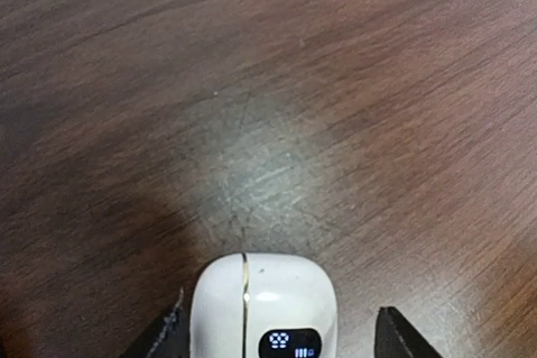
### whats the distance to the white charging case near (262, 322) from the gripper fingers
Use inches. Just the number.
0.2

